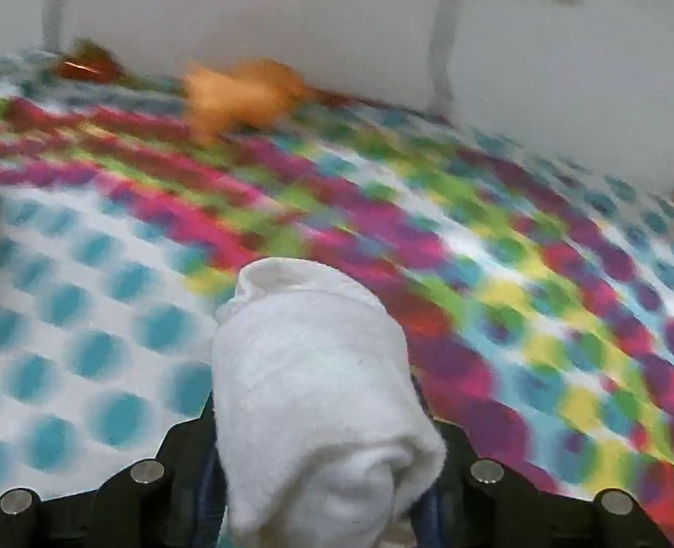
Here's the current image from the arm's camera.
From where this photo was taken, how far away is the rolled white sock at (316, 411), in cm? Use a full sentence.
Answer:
Relative to the camera, the rolled white sock at (316, 411) sits at a depth of 7.6 cm.
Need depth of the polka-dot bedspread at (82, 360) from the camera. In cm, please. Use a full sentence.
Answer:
The range from the camera to the polka-dot bedspread at (82, 360) is 17.1 cm.
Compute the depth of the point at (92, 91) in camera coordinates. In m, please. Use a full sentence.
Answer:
The camera sees the point at (92, 91) at a depth of 0.327 m.
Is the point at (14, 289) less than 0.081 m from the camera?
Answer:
No
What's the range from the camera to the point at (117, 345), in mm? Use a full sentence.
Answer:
Relative to the camera, the point at (117, 345) sits at a depth of 177 mm.
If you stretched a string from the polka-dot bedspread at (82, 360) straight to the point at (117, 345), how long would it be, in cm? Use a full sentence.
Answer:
The straight-line distance between the polka-dot bedspread at (82, 360) and the point at (117, 345) is 1.8 cm.
